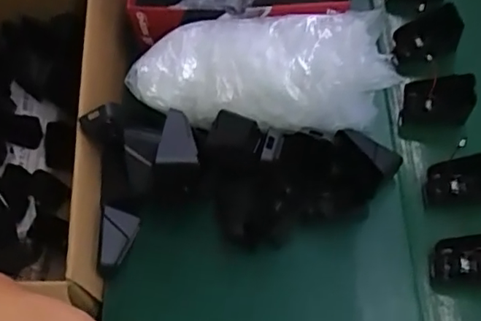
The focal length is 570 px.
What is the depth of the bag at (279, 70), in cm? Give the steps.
Edges: (124, 84), (396, 70)
True size ~ 27.6 cm
Size in pixels = sqrt((396 - 124)**2 + (84 - 70)**2) = 272 px
Depth = focal length * true size / size in pixels = 570 * 27.6 / 272 = 57.8 cm
